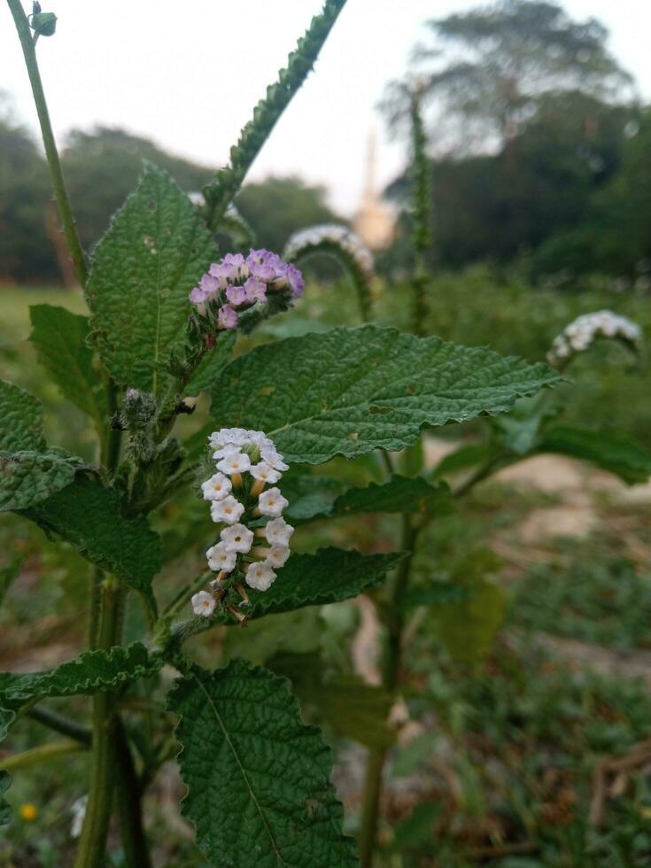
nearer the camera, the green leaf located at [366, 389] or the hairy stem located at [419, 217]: green leaf
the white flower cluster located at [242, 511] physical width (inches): 0.5
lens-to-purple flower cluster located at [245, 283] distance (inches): 5.6
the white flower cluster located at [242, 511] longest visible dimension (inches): 1.1
